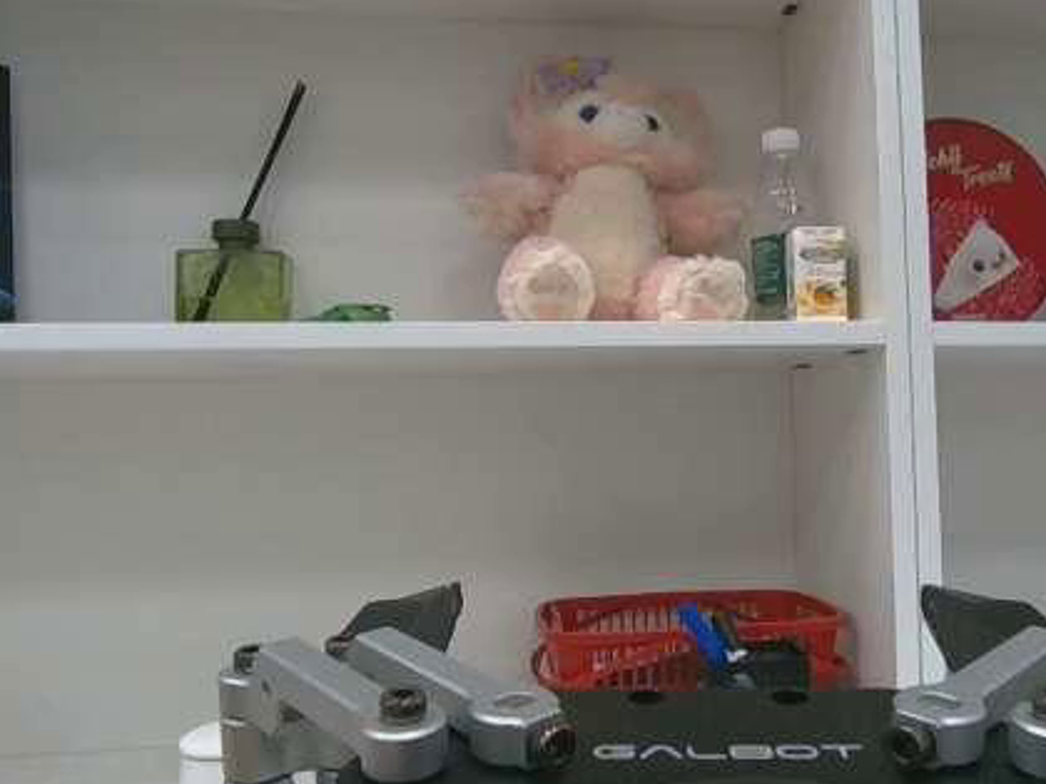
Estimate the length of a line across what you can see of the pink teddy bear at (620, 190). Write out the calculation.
True span ≈ 20.6 cm
Edge pixels: (474, 190), (713, 190)
Apparent span = 713 - 474 = 239 px
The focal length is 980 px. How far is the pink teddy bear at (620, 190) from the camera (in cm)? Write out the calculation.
Depth = focal length * true span / apparent span = 980 * 20.6 / 239 = 84.5 cm
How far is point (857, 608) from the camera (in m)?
0.765
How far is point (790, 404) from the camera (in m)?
0.931
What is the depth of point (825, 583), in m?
0.837
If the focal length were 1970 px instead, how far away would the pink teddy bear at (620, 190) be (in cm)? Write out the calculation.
Depth = focal length * true span / apparent span = 1970 * 20.6 / 239 = 169.8 cm
